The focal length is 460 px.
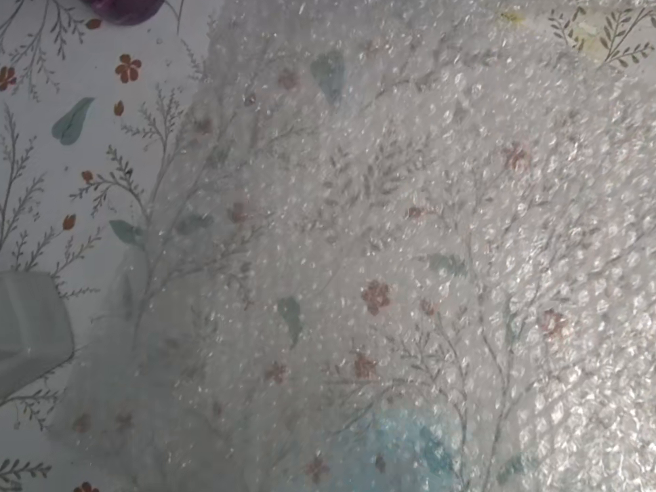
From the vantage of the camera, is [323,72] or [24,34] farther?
[24,34]

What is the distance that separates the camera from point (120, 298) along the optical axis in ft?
1.001

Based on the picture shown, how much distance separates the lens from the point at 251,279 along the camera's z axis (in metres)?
0.278

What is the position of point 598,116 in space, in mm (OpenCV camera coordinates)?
(144, -66, 222)

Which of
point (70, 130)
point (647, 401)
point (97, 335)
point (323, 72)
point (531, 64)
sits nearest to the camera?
point (647, 401)

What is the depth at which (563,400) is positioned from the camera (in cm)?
20.7

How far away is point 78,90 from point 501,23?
0.841 ft

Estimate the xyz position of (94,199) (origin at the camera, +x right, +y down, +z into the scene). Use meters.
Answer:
(-0.130, -0.023, 0.321)

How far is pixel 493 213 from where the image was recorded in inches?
9.24

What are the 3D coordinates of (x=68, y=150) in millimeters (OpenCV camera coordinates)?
(-147, -51, 332)

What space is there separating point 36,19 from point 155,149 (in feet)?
0.378

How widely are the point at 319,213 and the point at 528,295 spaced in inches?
4.88

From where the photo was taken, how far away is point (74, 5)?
0.347 m

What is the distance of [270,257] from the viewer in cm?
27.6

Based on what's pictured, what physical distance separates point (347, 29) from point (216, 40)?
0.263 ft

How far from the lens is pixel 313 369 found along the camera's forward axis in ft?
0.843

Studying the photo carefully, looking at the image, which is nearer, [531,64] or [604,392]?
[604,392]

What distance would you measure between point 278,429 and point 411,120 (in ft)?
0.577

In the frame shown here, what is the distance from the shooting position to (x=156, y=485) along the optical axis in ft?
0.916

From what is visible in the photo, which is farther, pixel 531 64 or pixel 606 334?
pixel 531 64

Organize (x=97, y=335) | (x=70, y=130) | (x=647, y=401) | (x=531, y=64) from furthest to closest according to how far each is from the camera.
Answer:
(x=70, y=130), (x=97, y=335), (x=531, y=64), (x=647, y=401)

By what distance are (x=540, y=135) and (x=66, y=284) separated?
0.940 ft

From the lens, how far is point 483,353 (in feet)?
0.739
